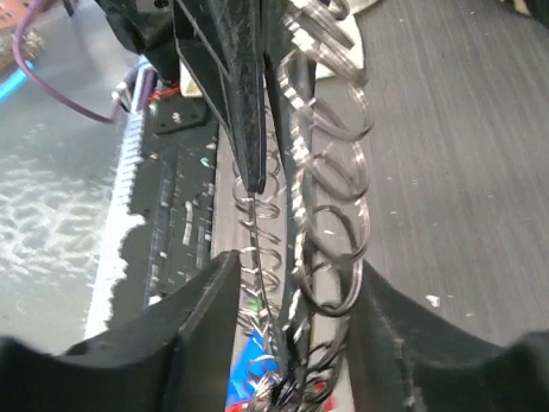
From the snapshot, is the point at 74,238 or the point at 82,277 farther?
the point at 74,238

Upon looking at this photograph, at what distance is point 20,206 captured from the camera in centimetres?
59.1

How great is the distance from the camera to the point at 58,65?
73.9cm

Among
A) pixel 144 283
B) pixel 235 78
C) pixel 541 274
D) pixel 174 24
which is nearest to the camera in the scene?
pixel 235 78

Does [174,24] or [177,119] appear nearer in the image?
[174,24]

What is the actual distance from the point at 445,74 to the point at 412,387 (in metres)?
0.43

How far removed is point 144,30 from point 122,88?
0.16 meters

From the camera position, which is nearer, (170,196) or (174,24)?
(174,24)

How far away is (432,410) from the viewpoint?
0.200ft

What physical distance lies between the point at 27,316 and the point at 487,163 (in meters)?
0.47

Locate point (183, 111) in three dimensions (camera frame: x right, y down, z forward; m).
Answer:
(-0.107, -0.112, 0.555)

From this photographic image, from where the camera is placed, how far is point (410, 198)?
0.39 m

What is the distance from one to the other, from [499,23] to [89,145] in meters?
0.49

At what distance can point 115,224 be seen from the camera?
1.672ft

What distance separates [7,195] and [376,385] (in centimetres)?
63.2

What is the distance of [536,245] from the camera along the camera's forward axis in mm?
333

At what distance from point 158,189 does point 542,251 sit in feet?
1.22

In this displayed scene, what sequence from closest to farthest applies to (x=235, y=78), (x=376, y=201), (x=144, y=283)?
(x=235, y=78)
(x=376, y=201)
(x=144, y=283)

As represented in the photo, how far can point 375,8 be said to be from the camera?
52.6 cm

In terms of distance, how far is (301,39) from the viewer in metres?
0.15

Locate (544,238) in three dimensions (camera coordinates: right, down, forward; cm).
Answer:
(20.0, 2.4, 33.3)

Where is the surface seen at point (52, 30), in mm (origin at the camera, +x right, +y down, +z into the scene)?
(-379, -301, 811)

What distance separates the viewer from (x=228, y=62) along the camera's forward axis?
0.15m
